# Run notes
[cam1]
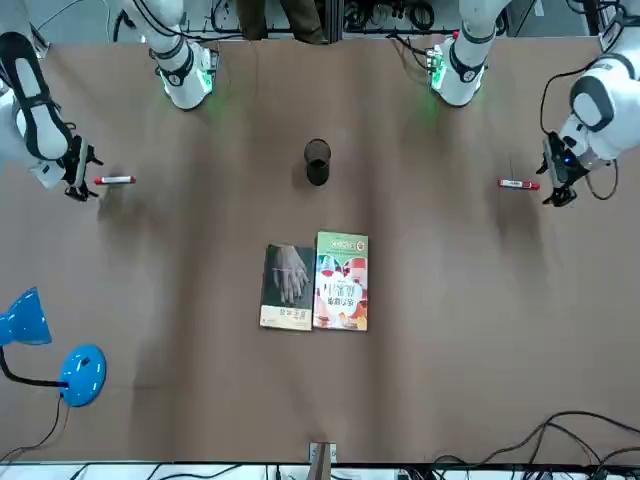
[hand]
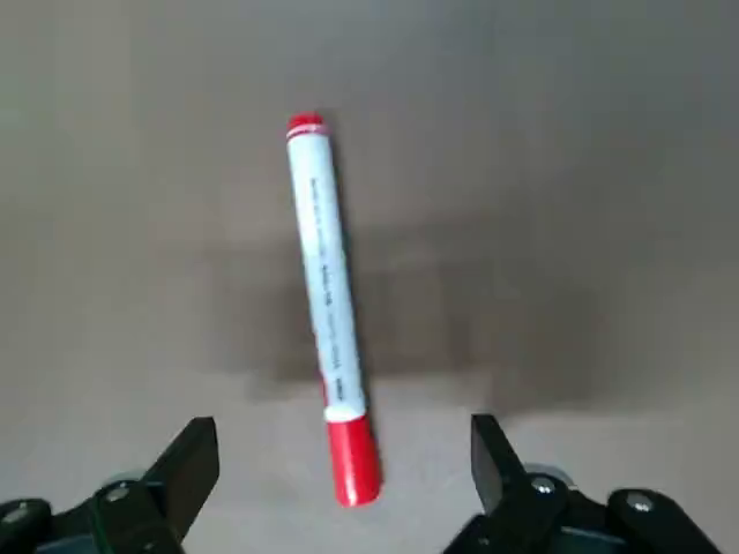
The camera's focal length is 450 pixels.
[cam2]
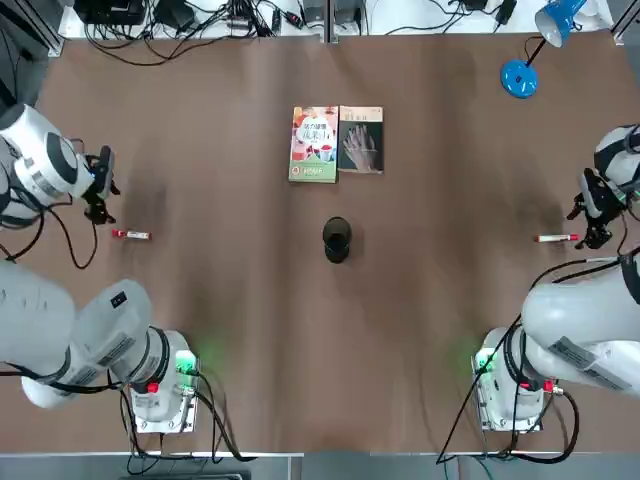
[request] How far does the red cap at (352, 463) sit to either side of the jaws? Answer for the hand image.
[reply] 0.2 centimetres to the right
